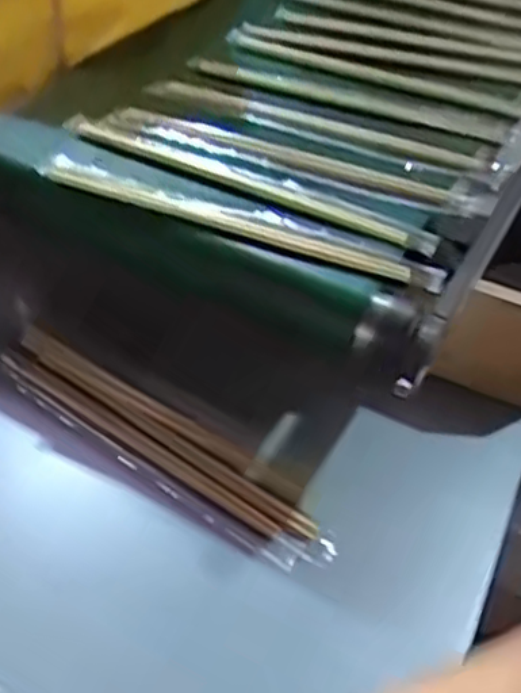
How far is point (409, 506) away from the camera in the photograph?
0.656 m

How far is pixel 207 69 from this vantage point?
26.23 inches

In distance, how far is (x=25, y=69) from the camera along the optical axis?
67.0cm

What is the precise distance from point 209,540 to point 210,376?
6.11 inches

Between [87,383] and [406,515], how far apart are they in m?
0.281

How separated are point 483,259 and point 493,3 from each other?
1.473ft

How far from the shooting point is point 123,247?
0.537 metres

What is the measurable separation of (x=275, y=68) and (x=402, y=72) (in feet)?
0.349

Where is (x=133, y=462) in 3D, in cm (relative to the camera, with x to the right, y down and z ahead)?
(-8.4, 7.6, 52.4)

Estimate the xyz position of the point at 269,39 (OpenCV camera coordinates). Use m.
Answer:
(0.005, -0.256, 0.732)

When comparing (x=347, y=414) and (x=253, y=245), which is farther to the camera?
(x=347, y=414)

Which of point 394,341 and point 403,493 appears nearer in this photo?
point 394,341

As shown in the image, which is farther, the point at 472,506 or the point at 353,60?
the point at 353,60

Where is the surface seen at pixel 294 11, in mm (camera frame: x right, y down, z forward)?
(27, -299, 789)

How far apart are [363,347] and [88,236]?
0.196 metres

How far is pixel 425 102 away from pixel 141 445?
0.348 m

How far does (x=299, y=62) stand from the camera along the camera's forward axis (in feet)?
2.327

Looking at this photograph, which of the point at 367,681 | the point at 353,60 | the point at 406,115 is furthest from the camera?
the point at 353,60

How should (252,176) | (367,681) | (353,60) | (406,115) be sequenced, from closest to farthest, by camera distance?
(367,681) < (252,176) < (406,115) < (353,60)

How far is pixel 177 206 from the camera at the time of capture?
0.524m

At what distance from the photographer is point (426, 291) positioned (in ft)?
1.603

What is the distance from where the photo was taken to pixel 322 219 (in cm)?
52.6

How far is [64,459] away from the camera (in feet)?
1.695
